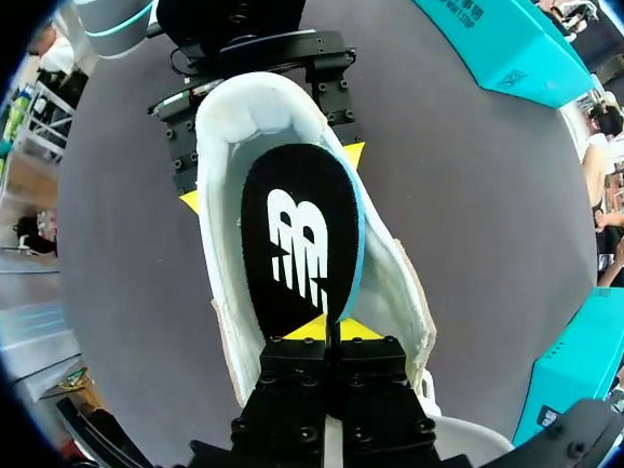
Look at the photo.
[request] Quick one: depth of the black insole at (297, 236) (centimetres)? Format: JSON
[reply] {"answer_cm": 9.7}
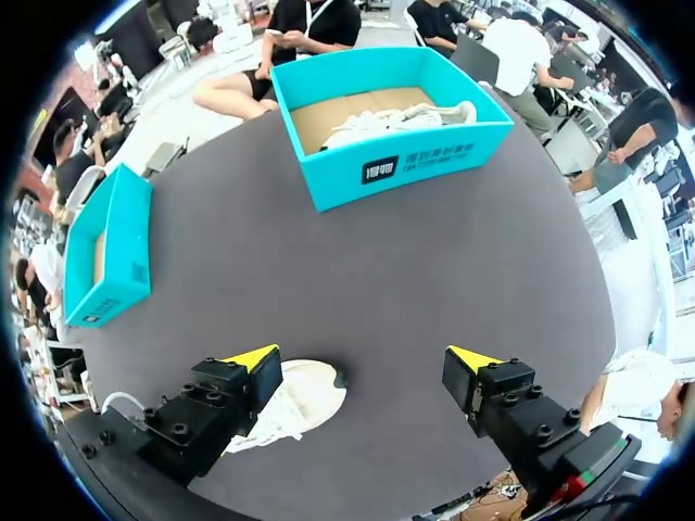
[request] Quick one: depth of the shoe at (304, 399) (centimetres)? Format: JSON
[reply] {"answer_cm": 24.3}
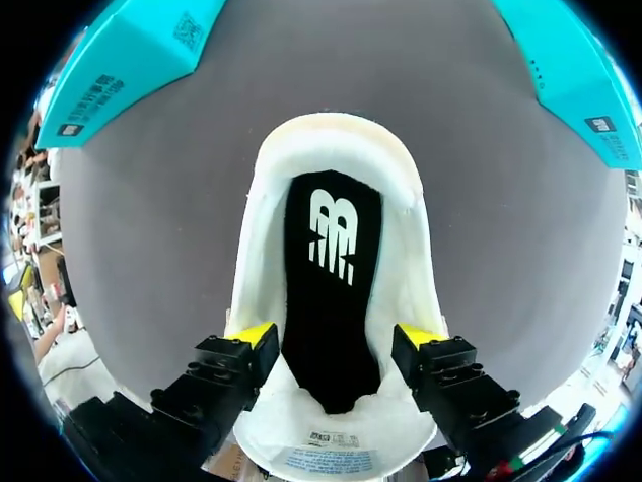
[request] Quick one: depth of the spot at pixel (216, 183) (centimetres)? Format: JSON
[reply] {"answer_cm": 17.1}
